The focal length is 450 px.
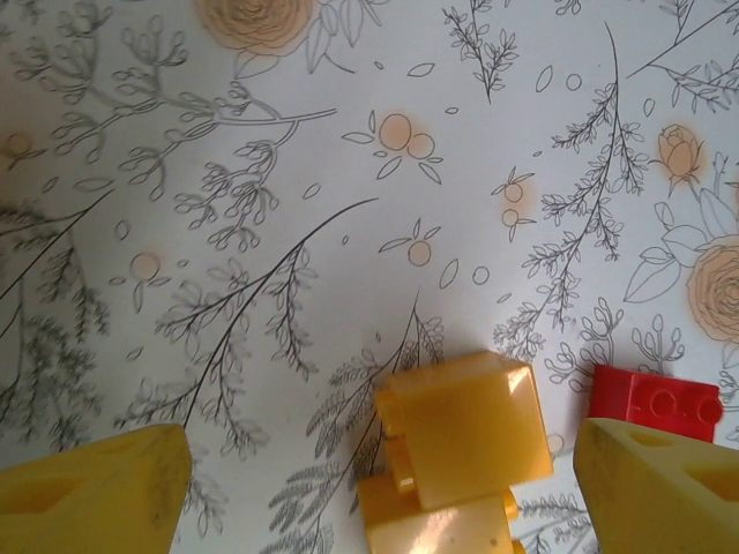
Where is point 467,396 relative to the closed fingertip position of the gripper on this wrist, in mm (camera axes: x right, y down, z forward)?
(24, -2, 29)

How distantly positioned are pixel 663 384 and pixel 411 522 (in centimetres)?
9.0

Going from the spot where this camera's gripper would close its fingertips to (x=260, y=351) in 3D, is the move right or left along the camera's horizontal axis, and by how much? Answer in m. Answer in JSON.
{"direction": "left", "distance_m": 0.039}

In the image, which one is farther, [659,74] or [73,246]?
[659,74]

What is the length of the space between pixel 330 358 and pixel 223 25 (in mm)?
117

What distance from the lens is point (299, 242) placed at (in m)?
0.149

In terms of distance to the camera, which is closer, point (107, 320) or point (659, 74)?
point (107, 320)

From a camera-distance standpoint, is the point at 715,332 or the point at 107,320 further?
the point at 715,332

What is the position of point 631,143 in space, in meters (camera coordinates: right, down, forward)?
(0.095, -0.049, 0.164)

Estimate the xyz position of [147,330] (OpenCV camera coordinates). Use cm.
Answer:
(-7.2, 1.7, 14.3)

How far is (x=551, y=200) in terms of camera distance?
160mm

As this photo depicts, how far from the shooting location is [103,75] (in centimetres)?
14.5

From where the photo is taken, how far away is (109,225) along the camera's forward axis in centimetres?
14.3

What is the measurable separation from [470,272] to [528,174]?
0.041m

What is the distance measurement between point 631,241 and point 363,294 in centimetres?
10.0

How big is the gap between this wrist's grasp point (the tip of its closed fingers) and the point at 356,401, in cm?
5.6

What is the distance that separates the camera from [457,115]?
6.19 inches

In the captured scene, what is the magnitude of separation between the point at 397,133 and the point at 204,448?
0.400 ft

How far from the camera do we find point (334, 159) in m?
0.152

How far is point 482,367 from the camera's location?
0.133 meters

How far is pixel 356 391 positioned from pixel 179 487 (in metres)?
0.068

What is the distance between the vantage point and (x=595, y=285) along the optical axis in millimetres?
160

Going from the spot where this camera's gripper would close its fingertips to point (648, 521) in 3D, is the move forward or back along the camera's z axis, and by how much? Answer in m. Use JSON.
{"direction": "back", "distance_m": 0.023}

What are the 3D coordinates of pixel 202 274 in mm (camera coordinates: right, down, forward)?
(-55, -1, 145)

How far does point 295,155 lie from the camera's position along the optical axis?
5.92 inches
